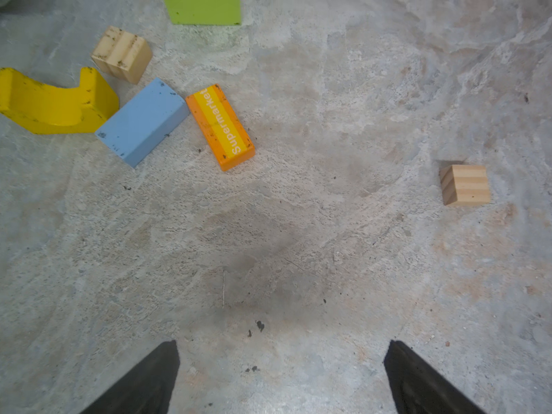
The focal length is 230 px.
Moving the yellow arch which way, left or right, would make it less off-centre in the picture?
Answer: right
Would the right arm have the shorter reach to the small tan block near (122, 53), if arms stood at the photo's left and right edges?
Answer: no
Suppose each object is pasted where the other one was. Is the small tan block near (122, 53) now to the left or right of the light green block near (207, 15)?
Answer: right
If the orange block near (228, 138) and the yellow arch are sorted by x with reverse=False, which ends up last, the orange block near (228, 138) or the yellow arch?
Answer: the orange block
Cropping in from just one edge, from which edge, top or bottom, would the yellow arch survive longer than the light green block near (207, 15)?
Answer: top
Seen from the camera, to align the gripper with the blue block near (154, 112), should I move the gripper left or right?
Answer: left
